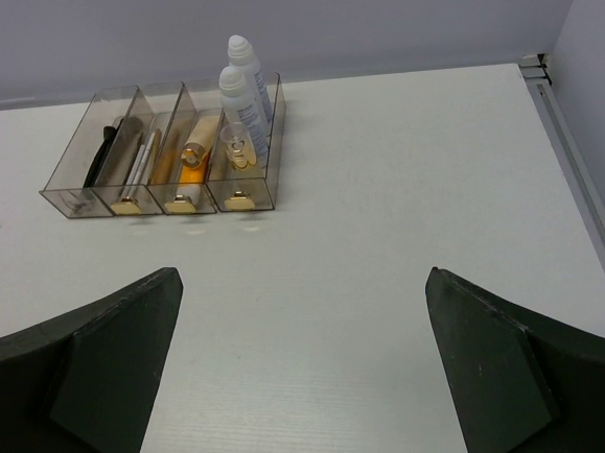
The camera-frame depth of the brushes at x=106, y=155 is 66 centimeters.
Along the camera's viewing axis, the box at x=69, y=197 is 56 centimeters out.
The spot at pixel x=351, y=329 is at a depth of 45 centimeters.
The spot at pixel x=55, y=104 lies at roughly 80 centimeters from the camera.
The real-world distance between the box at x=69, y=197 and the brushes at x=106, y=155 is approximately 13 centimeters.
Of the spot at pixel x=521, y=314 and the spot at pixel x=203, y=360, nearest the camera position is the spot at pixel x=521, y=314.
